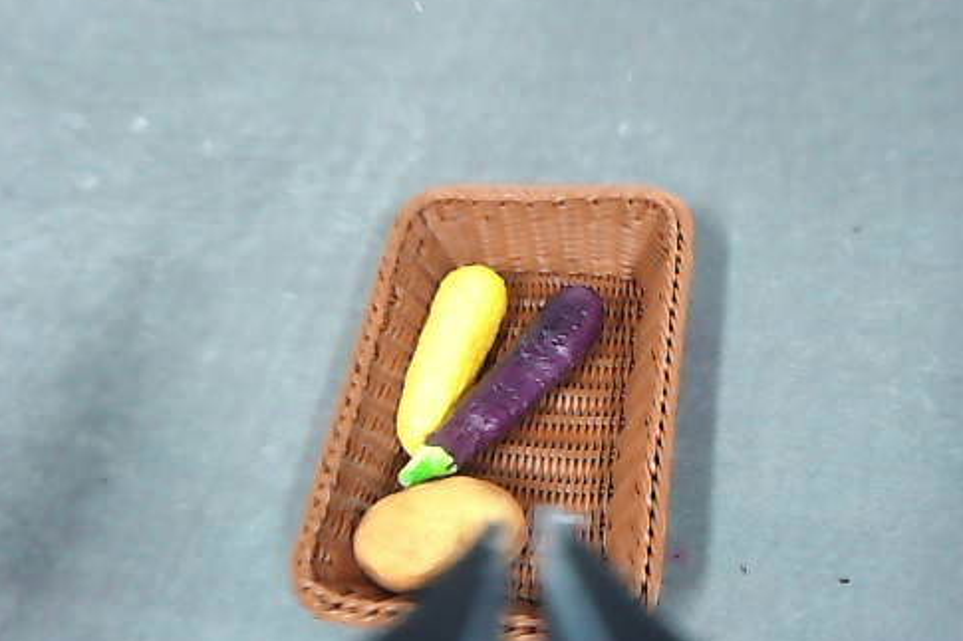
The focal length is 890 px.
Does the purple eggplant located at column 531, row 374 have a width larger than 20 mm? Yep
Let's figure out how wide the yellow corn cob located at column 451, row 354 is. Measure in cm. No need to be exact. 4 cm
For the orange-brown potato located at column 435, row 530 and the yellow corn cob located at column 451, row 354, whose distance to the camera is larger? The yellow corn cob
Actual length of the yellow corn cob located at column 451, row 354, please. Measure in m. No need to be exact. 0.13 m
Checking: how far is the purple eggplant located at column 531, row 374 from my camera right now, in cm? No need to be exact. 52 cm
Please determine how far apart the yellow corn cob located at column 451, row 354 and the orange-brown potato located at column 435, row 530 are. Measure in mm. 118 mm
